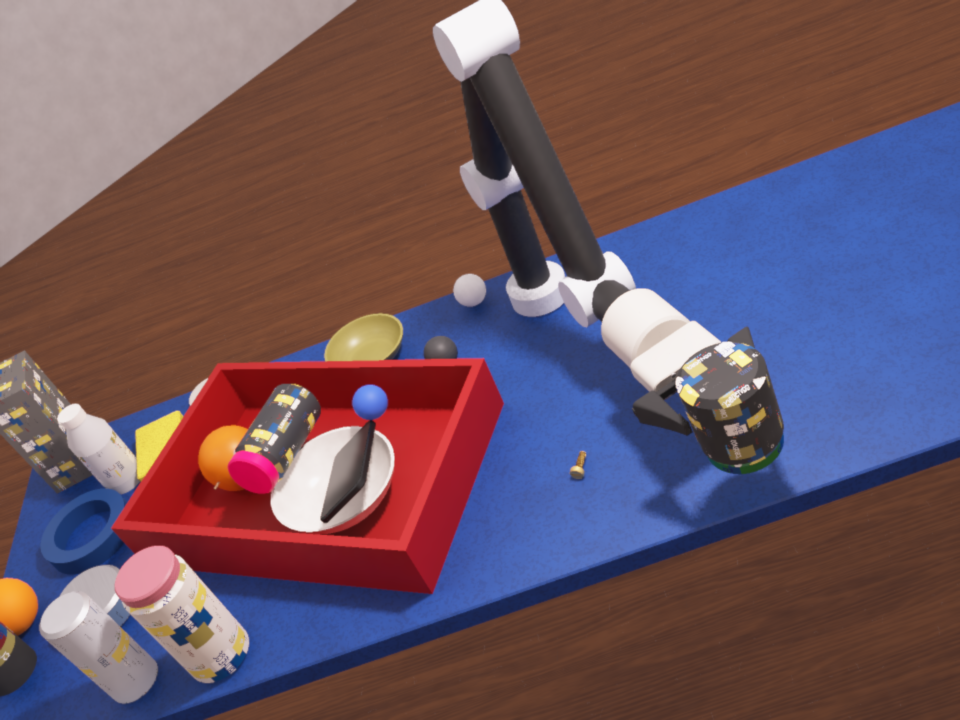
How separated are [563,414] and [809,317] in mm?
294

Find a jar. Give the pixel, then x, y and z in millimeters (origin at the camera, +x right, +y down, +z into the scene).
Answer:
[274,438], at (-228, 87, 1094)

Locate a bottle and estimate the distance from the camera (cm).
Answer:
(99, 449), 122.0 cm

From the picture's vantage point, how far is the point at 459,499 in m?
1.051

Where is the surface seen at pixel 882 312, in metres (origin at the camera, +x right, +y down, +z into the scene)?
(0.436, -0.051, 1.070)

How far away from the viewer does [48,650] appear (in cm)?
111.0

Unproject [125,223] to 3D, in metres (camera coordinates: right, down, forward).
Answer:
(-1.294, -0.498, 3.605)

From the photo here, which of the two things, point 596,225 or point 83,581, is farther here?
point 596,225

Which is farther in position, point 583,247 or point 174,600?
point 583,247

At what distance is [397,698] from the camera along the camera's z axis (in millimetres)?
1803

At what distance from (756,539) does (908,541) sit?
0.255 m

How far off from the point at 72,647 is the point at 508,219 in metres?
0.652

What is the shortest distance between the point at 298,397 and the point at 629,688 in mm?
872

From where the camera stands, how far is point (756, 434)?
0.849 metres

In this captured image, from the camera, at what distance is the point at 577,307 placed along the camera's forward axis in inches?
41.45

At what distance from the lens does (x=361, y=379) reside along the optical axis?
1190 millimetres

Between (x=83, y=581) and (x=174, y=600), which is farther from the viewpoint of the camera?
(x=83, y=581)

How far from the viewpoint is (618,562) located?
3.144ft

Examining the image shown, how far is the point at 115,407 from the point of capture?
277.2 cm
